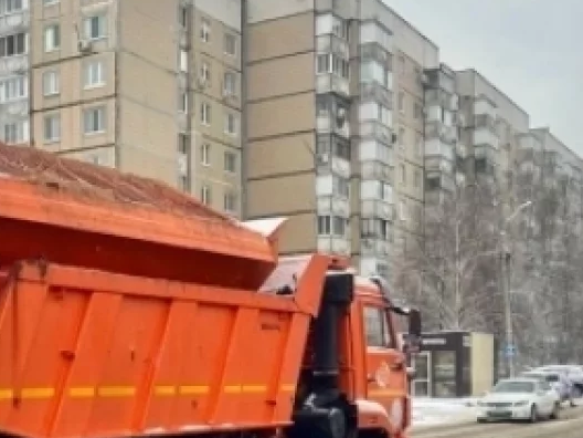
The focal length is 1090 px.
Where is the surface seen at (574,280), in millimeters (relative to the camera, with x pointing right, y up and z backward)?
(18552, -4093, -73620)

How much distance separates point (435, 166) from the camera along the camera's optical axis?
264 ft

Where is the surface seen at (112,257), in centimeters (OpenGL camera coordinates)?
(-132, -28, -798)

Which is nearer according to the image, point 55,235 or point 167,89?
point 55,235

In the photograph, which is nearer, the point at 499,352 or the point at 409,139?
the point at 499,352

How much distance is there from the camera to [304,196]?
6802cm

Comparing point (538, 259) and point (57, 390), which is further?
point (538, 259)

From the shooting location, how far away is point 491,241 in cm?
5899

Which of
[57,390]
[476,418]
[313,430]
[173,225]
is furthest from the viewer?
[476,418]

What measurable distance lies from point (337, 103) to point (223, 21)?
8714 millimetres

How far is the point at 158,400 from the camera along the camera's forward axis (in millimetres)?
7996

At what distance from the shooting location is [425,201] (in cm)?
7877

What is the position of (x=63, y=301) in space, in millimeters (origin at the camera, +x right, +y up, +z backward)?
(-1496, -537, -7059)

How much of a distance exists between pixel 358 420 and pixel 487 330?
51.3m

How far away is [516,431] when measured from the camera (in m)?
29.0

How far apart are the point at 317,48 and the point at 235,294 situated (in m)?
60.3

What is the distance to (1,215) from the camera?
6.97 m

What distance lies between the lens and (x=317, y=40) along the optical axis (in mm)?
68172

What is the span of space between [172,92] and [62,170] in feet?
171

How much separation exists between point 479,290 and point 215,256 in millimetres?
51278

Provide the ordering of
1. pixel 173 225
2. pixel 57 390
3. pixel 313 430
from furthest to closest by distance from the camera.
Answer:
pixel 313 430, pixel 173 225, pixel 57 390

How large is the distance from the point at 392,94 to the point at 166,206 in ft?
216

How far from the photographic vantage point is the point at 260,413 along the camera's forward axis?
9.28 metres
